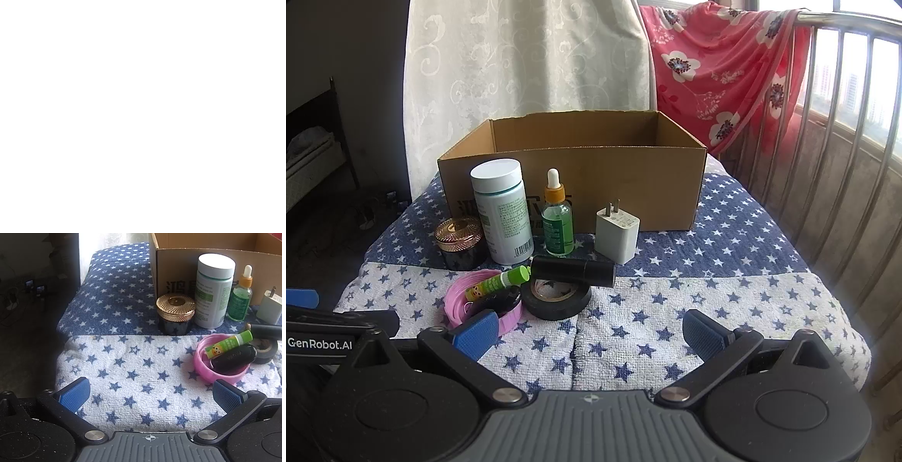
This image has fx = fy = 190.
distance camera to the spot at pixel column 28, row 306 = 124 centimetres.
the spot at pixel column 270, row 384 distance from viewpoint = 20 centimetres.
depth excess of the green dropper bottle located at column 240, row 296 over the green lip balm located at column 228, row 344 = 4 centimetres.
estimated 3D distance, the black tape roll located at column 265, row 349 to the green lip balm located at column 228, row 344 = 7 centimetres.
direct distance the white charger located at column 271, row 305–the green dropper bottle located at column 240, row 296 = 6 centimetres.
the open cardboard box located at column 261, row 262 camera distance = 24 centimetres.
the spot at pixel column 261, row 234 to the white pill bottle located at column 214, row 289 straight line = 33 centimetres.
